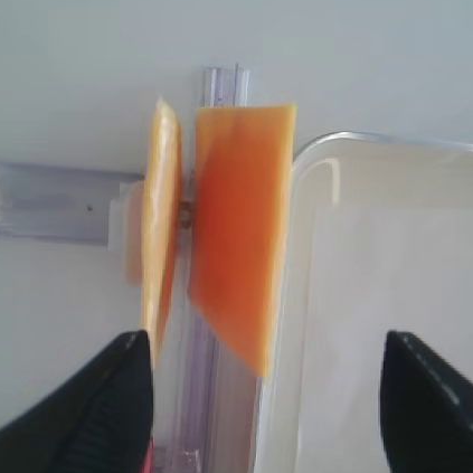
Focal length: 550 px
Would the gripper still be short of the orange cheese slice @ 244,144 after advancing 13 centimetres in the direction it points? no
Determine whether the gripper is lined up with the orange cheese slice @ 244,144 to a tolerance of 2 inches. yes
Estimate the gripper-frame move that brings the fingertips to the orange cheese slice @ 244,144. left: 0.7 centimetres, up: 2.8 centimetres and forward: 8.4 centimetres
